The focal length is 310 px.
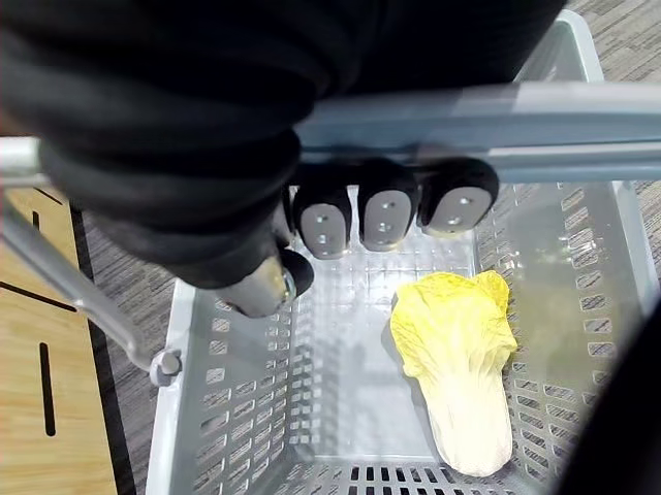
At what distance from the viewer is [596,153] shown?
79 mm

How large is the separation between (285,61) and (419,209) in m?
0.066

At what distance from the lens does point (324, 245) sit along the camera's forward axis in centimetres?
10.1

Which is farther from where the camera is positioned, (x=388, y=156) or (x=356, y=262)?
(x=356, y=262)

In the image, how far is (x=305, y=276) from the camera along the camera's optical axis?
0.114 meters

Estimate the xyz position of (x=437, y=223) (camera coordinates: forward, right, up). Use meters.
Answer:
(0.095, 0.035, 0.011)

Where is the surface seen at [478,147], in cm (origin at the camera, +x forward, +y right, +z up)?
(7.6, 3.8, 2.7)

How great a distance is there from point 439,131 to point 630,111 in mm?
38

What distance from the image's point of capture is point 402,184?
79 mm

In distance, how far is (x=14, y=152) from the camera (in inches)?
2.92

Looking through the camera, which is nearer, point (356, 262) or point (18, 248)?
point (18, 248)

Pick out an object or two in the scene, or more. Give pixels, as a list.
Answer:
- basket (218,414)

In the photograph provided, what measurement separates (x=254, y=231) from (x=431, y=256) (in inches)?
11.44

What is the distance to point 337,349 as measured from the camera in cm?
31.4

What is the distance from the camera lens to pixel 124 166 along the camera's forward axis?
0.045 metres

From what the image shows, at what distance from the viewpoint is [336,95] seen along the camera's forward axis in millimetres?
64

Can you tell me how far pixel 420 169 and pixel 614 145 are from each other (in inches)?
1.80
